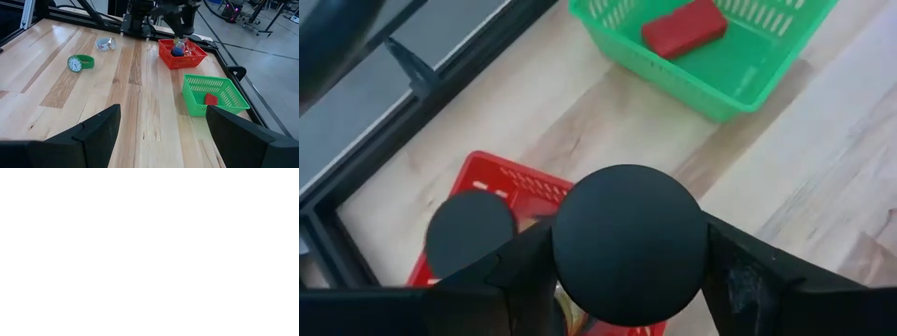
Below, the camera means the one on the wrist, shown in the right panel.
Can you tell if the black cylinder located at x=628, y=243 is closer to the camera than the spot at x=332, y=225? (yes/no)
Yes
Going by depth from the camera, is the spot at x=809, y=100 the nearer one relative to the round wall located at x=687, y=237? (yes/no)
No
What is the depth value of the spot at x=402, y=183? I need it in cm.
~27.4 centimeters
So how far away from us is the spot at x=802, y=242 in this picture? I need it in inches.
~8.2 inches
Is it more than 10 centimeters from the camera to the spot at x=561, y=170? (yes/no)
Yes
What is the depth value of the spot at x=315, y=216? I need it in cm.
~25.8 centimeters
